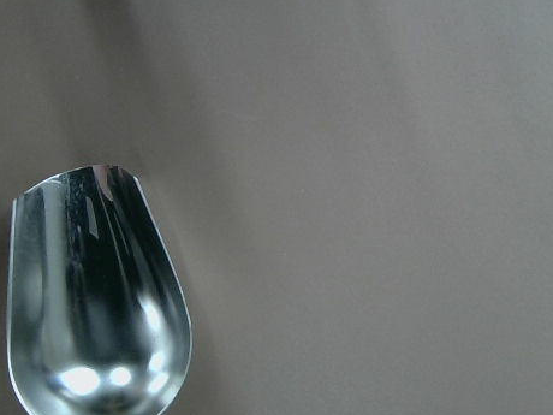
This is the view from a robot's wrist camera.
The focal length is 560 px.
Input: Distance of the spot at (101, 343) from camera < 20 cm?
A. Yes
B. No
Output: B. No
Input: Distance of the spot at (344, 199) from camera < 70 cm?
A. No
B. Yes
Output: B. Yes
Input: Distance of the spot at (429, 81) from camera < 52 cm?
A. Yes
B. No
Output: A. Yes
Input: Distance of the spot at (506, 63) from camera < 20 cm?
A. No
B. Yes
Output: A. No
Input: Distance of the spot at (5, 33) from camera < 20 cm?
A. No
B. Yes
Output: A. No
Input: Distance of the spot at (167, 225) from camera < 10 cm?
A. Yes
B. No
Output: B. No
